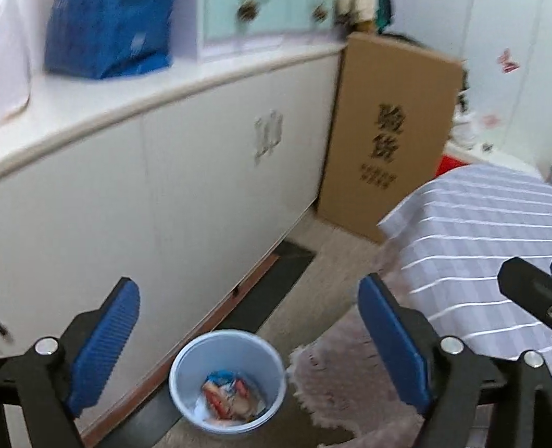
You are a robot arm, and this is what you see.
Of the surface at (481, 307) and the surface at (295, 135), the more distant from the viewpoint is the surface at (295, 135).
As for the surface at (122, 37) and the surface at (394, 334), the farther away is the surface at (122, 37).
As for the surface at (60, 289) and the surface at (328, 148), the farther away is the surface at (328, 148).
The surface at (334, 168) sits 1.31 meters from the camera.
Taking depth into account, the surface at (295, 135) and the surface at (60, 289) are 0.79 meters apart.
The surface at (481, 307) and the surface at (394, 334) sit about 0.25 meters from each other.
